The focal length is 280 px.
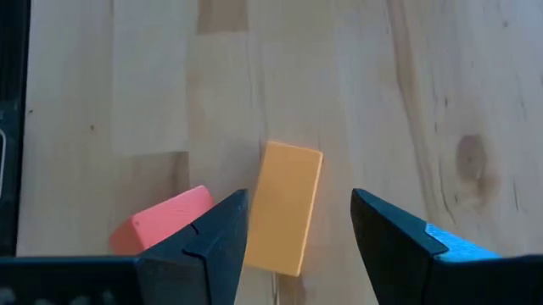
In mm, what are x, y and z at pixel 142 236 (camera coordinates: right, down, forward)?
(-59, 37, 120)

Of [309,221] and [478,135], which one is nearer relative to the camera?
[309,221]

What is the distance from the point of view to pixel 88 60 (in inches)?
6.43

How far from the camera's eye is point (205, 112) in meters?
0.16

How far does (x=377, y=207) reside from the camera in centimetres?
8.7

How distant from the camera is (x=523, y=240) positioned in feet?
0.47

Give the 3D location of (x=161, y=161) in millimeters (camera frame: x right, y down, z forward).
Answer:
(-64, 4, 152)

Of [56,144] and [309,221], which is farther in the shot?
[56,144]

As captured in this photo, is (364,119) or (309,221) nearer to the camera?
(309,221)

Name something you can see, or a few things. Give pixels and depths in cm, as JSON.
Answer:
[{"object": "flat orange rectangular wooden block", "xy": [285, 219], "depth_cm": 13.0}, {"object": "red wooden wedge", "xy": [163, 229], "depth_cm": 12.6}]

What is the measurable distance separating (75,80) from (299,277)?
0.17 m

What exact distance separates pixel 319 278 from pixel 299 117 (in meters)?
0.09

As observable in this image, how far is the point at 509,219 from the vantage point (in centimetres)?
14.4

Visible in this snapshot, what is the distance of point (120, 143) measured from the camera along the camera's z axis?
155 mm

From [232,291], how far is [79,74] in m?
0.16

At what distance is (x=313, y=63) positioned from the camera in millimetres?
160

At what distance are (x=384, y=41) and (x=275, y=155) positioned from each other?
96 millimetres

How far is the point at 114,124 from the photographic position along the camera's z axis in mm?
157
